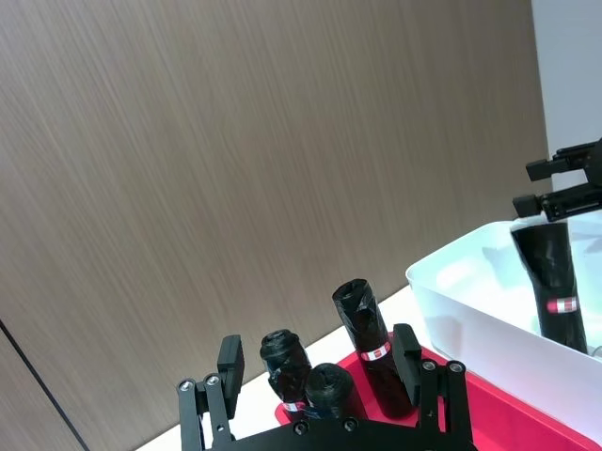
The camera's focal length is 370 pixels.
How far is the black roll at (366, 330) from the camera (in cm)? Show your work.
Physical span ≈ 16.2 cm
Edge pixels: (347, 283), (401, 416)
Span in pixels = sqrt((401 - 347)^2 + (416 - 283)^2) = 144 px
Depth = focal length * physical span / span in pixels = 370 * 16.2 / 144 = 41.6 cm
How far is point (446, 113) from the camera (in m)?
0.67
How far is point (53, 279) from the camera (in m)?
0.44
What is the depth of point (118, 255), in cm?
47.1
